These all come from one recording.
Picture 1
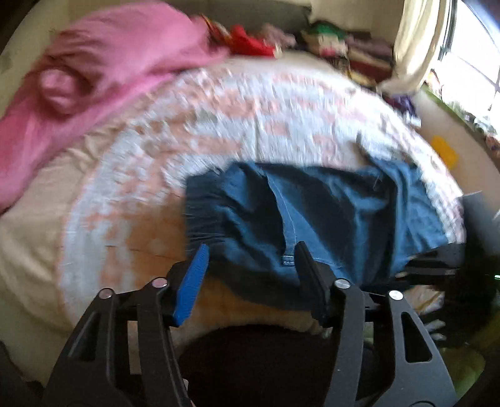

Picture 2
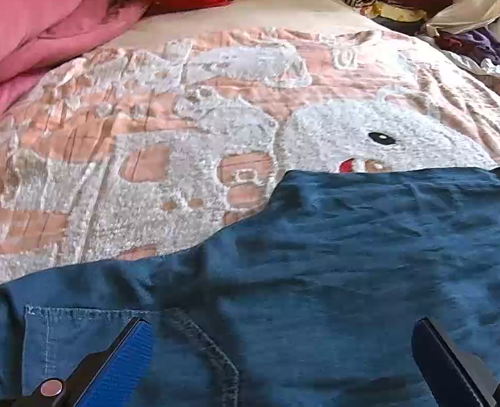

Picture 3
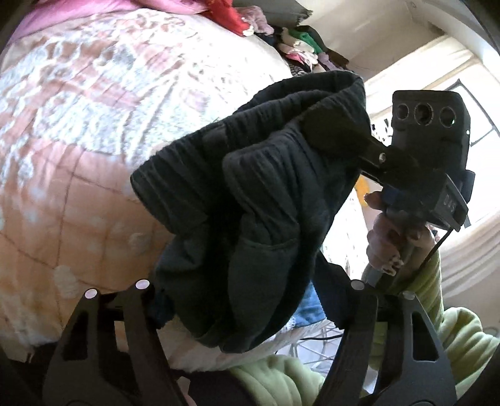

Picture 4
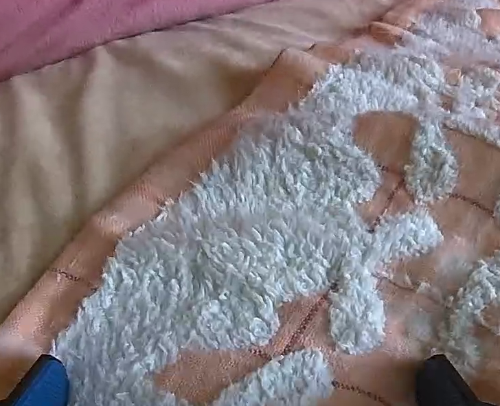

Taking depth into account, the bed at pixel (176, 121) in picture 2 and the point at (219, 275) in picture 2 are 21 centimetres apart.
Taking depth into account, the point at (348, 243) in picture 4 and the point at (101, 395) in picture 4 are 7 centimetres apart.
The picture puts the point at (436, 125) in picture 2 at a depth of 36 centimetres.
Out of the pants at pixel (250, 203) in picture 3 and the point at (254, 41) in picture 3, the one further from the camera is the point at (254, 41) in picture 3.
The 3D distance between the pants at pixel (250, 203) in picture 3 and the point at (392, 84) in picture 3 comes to 219 centimetres.
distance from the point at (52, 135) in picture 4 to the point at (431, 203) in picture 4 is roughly 13 centimetres
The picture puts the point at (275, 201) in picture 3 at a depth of 7 centimetres.
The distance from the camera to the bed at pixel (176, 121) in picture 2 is 34 centimetres.
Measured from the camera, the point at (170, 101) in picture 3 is 20 centimetres away.
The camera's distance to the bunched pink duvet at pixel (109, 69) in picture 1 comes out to 22 centimetres.
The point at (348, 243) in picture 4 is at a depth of 10 centimetres.
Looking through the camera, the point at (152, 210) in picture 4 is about 11 centimetres away.
